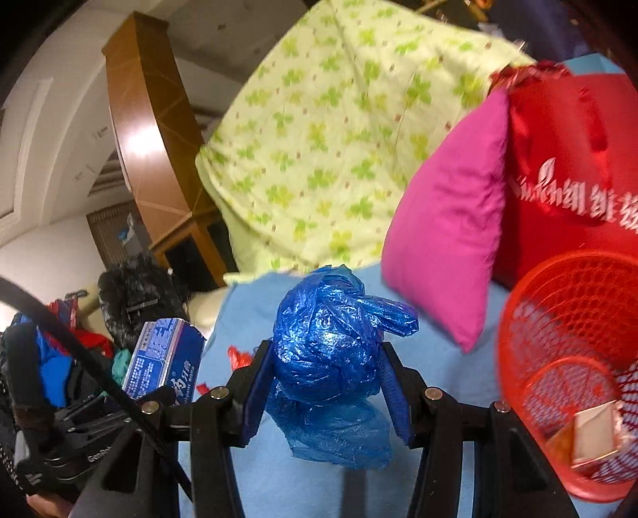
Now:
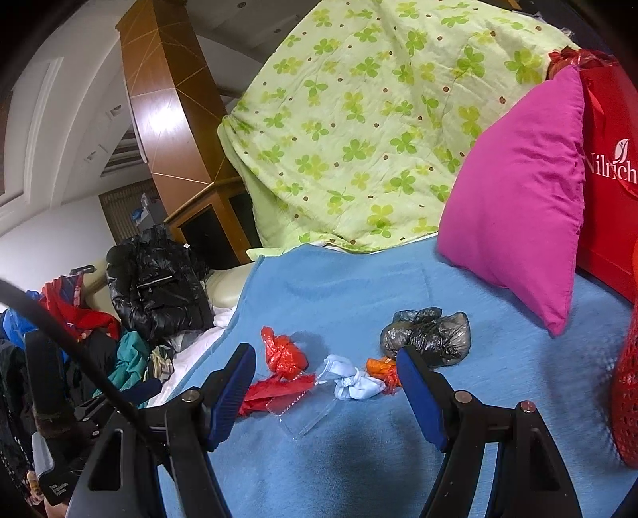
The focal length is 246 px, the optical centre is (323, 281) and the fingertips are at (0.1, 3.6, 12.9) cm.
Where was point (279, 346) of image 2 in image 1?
[241, 362]
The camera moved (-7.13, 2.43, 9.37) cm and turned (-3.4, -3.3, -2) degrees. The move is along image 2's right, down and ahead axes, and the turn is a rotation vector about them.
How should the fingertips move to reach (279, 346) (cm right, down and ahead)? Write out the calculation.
Same point in image 1: (241, 362)
Lens distortion: too large to triangulate
Estimated depth ≈ 37.8 cm
Right of the camera ≈ -6.9 cm
Down from the camera ≈ 10.4 cm
Offset = (right, down, depth) − fingertips = (-6.9, 10.4, 37.8) − (0.1, 3.6, 12.9) = (-7.0, 6.8, 24.9) cm
Between the fingers? no
